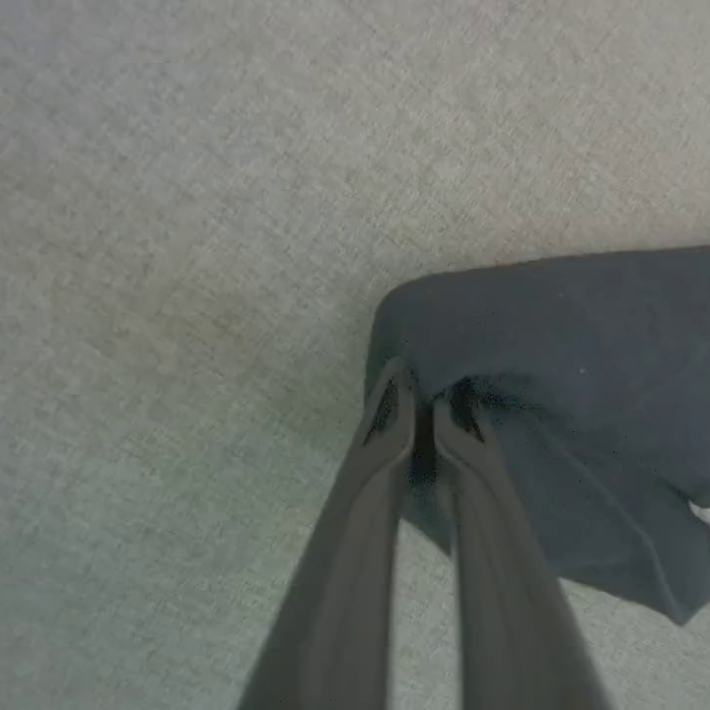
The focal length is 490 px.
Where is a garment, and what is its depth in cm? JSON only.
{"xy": [650, 361], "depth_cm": 17.2}
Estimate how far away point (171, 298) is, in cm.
13.7
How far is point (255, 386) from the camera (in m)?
0.143
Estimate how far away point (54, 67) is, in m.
0.131
